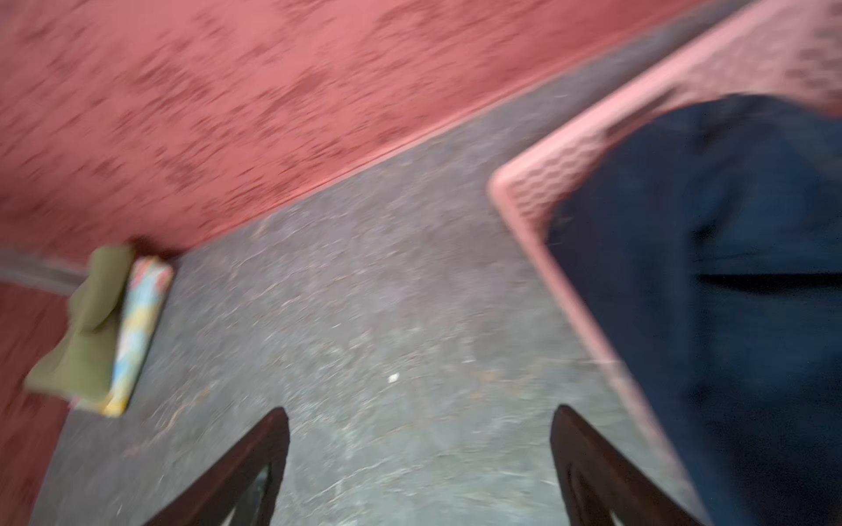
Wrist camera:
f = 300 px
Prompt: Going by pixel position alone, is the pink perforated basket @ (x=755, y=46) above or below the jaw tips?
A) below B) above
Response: B

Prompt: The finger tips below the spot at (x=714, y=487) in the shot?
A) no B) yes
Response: A

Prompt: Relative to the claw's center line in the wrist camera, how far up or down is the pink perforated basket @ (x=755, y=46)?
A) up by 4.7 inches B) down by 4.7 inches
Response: A

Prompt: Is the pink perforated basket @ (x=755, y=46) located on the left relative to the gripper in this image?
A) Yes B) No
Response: B

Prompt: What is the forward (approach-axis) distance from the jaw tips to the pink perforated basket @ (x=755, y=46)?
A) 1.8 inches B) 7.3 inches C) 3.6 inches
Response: B

